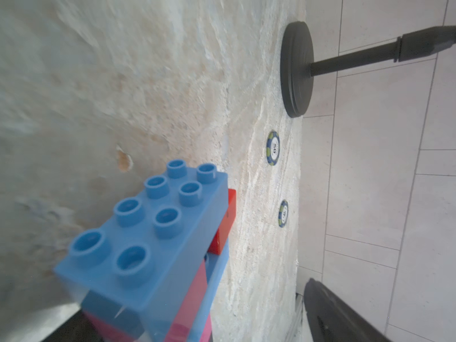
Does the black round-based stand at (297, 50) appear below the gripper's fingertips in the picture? no
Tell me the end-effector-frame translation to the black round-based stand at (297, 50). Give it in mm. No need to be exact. right 105mm / up 115mm / forward 231mm
